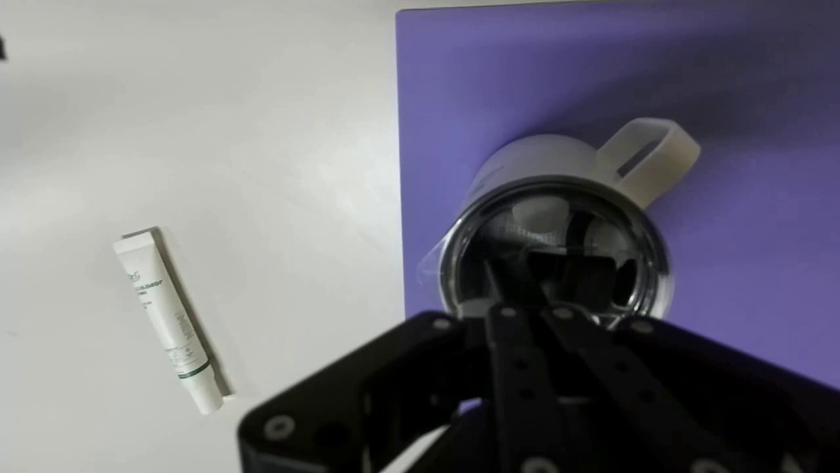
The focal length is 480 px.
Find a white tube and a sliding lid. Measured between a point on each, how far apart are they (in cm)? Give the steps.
White tube: at (168, 316), depth ≈ 34.2 cm
Sliding lid: at (545, 217), depth ≈ 18.1 cm
Difference across the image ≈ 23.5 cm
Depth difference = 34.2 - 18.1 = 16.1 cm
Distance = sqrt(difference across the image^2 + depth difference^2) = sqrt(23.5^2 + 16.1^2) = 28.5 cm
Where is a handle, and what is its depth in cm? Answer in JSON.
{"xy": [663, 158], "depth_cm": 17.3}
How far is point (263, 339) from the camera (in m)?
0.351
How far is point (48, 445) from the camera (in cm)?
44.9
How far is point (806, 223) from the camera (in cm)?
24.7
